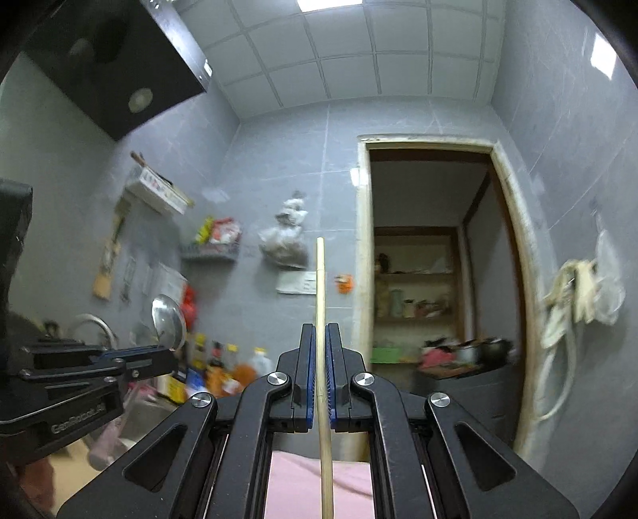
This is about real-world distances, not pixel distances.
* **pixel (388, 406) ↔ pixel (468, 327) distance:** 207 centimeters
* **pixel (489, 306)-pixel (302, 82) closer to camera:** pixel (302, 82)
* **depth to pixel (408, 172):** 158 centimeters
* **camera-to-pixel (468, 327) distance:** 168 centimeters
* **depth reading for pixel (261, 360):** 77 centimeters
